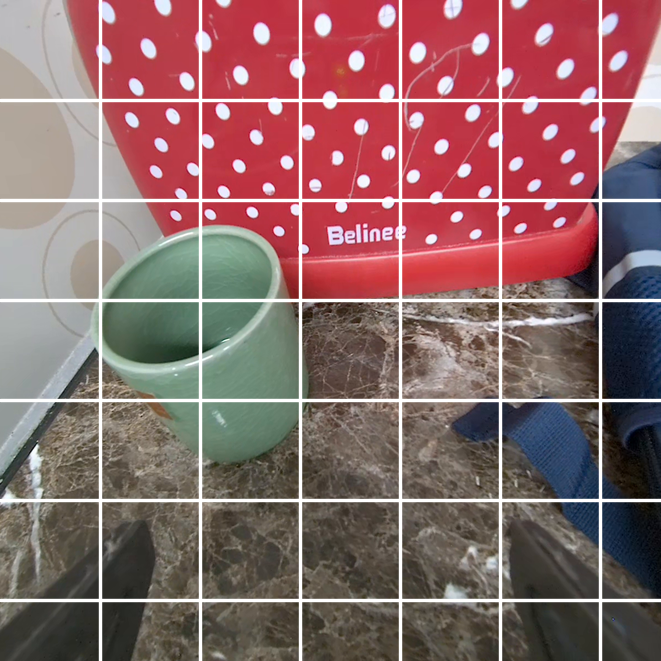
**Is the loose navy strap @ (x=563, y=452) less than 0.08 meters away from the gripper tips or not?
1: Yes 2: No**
2

